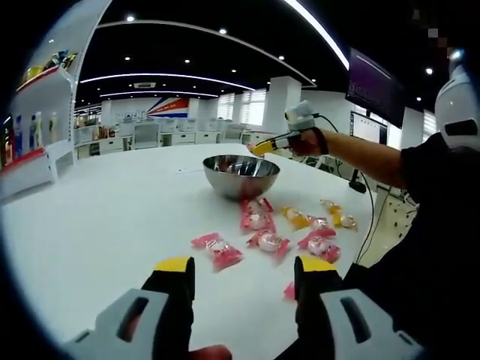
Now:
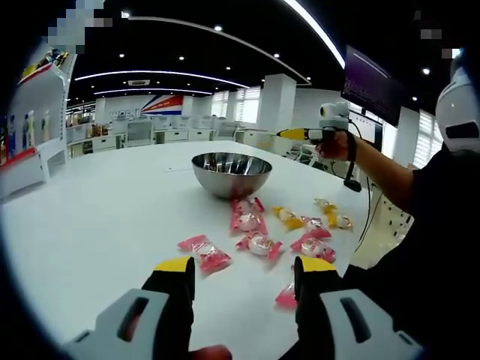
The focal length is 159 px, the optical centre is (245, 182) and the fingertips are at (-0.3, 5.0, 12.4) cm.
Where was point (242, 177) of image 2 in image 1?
[251, 178]
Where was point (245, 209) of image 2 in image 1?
[255, 209]
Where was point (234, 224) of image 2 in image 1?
[244, 223]
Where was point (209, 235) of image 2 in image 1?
[221, 233]
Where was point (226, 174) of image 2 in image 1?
[235, 175]
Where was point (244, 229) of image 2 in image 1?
[254, 228]
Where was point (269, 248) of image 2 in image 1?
[278, 245]
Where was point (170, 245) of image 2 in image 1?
[181, 243]
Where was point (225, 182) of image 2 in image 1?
[235, 183]
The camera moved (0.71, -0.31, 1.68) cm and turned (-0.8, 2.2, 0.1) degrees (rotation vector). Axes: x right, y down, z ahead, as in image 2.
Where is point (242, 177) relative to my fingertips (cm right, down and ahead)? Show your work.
Match in image 1: (251, 178)
Lens distortion: small
With the camera's turn undone = (251, 178) rotated by (0.8, -2.2, -0.1) degrees = (245, 176)
Shift in x = 245 - 242 = 3 px, too small to triangulate
Estimated depth ≈ 30.8 cm
Right of the camera ≈ -0.5 cm
Down from the camera ≈ -1.1 cm
Offset = (right, down, depth) - fingertips = (-0.5, -1.1, 30.8) - (-0.3, 5.0, 12.4) = (-0.2, -6.1, 18.4) cm
Between the fingers? no
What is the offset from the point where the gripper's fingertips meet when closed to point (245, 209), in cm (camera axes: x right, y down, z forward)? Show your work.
Match in image 1: (255, 209)
Lens distortion: small
With the camera's turn undone = (255, 209) rotated by (0.8, -2.2, -0.1) degrees = (249, 207)
Shift in x = 249 - 245 = 4 px, too small to triangulate
Estimated depth ≈ 33.3 cm
Right of the camera = (x - centre x) × depth / focal length = (245 - 245) × 33.3 / 159 = 0.0 cm
Down from the camera = (y - centre y) × depth / focal length = (209 - 182) × 33.3 / 159 = 5.7 cm
Offset = (right, down, depth) - fingertips = (0.0, 5.7, 33.3) - (-0.3, 5.0, 12.4) = (0.3, 0.7, 20.9) cm
Between the fingers? no
